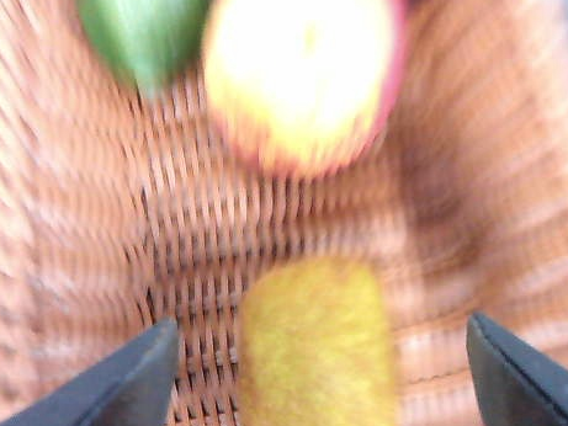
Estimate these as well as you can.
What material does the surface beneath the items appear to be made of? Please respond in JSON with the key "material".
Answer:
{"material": "woven wicker or a wicker-like material"}
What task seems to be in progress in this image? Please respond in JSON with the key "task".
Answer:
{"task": "picking up or placing a produce-like item in a woven basket with a gripper"}
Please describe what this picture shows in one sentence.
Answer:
A blurry close-up view shows a brown woven basket holding a yellowish-brown item, a round red and yellow item and a green item, with two dark gripper fingers visible at the lower edges.
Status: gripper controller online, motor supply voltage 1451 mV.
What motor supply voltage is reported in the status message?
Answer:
1451 mV
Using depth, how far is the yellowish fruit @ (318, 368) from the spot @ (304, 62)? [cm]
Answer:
10 centimeters.
